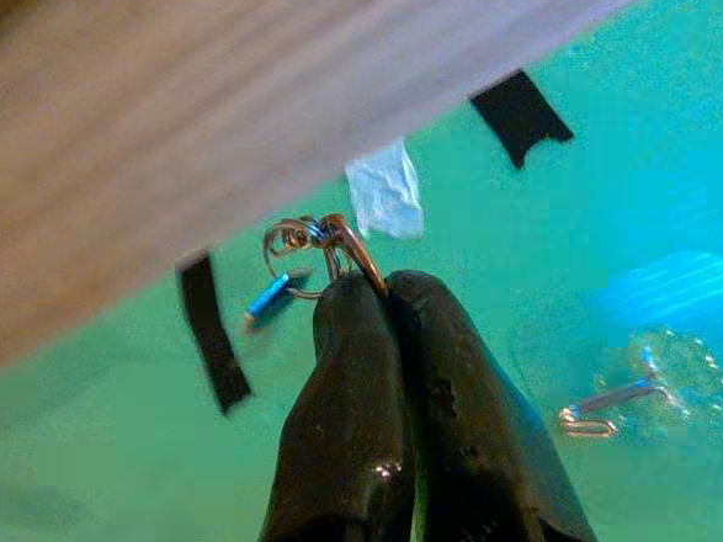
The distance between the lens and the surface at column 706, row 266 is 13.5 cm.
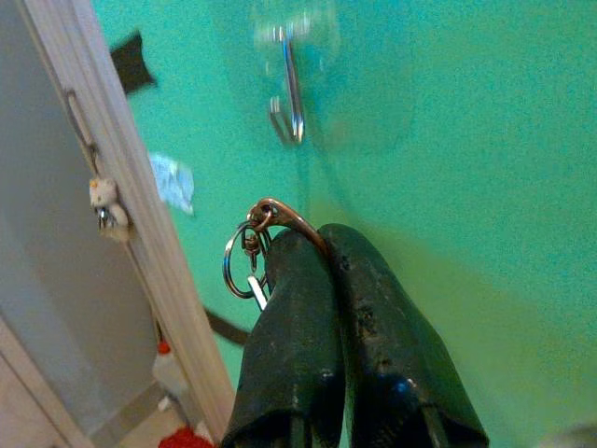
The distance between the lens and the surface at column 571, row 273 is 8.7 cm.
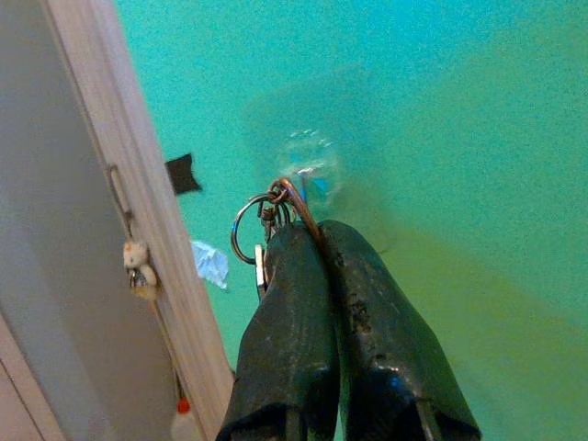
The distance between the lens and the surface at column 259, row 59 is 13.5 cm.
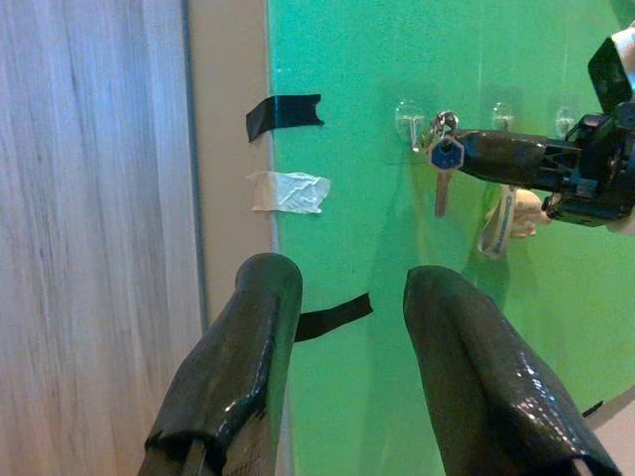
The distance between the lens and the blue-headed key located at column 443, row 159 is 23.0 cm.
